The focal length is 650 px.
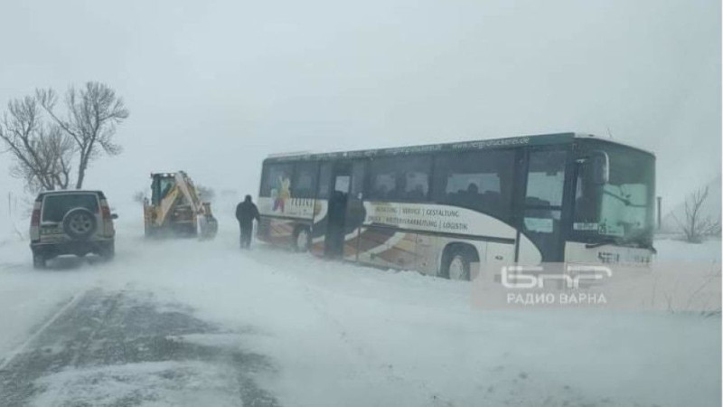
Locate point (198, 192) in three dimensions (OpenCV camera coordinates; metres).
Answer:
(-6.77, -0.47, 26.94)

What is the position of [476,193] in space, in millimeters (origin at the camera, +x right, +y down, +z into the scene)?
(2267, -204, 12766)

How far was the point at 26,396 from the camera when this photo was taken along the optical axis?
5633 millimetres

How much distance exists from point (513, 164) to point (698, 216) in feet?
10.6

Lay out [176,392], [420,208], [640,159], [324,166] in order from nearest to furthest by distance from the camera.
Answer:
1. [176,392]
2. [640,159]
3. [420,208]
4. [324,166]

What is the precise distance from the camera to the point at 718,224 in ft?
31.9

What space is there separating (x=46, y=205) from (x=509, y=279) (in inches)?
437

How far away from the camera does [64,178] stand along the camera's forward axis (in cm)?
4278

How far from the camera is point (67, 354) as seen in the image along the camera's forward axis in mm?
7125

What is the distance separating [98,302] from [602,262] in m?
8.35

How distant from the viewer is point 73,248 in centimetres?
1568

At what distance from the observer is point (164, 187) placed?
25.8 m

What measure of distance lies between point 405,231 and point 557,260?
4209 mm

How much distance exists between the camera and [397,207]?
1476 cm

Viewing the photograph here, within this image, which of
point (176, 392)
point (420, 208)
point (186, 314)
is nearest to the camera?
point (176, 392)

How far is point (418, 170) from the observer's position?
14383mm

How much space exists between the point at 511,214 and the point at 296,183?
8.51 metres

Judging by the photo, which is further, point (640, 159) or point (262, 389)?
point (640, 159)

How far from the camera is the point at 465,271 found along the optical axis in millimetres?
12750

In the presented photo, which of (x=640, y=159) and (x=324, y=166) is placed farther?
(x=324, y=166)

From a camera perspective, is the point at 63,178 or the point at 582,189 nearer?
the point at 582,189

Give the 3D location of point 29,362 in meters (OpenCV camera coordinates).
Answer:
(-3.49, 1.67, 6.82)

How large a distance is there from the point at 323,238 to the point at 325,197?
1095 mm
